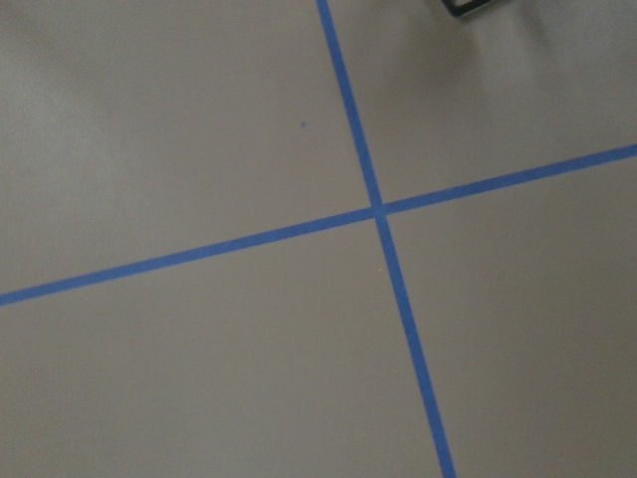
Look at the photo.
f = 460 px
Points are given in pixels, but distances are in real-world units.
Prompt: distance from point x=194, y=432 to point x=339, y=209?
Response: roughly 22.0 cm

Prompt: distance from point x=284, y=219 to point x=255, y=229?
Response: roughly 2.6 cm

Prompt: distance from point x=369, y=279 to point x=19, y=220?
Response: roughly 31.7 cm

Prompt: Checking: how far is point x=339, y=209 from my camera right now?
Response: roughly 39.1 cm

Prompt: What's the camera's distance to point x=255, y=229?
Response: roughly 39.5 cm

